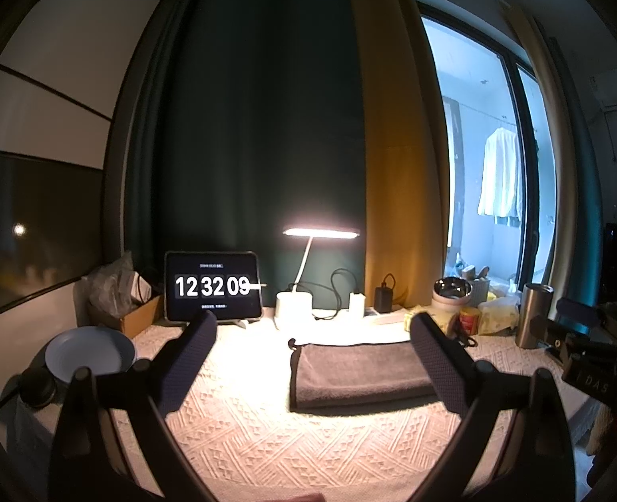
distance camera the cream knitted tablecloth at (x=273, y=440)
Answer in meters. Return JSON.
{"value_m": 0.241}
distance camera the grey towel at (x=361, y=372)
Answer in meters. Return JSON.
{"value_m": 0.397}
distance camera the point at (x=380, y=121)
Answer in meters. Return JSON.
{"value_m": 0.603}
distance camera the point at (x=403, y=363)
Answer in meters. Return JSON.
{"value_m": 0.418}
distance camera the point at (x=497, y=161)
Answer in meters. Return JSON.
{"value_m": 1.500}
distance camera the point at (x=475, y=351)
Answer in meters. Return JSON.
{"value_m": 0.428}
